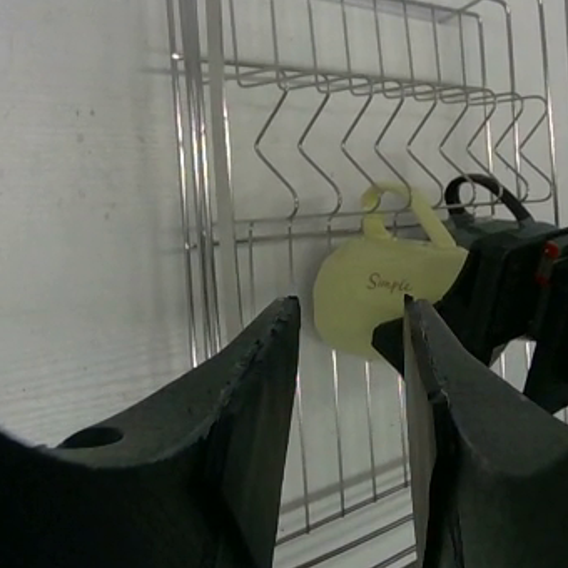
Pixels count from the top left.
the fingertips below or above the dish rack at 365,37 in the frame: below
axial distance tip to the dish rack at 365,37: 14 inches
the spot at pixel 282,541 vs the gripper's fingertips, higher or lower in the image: lower
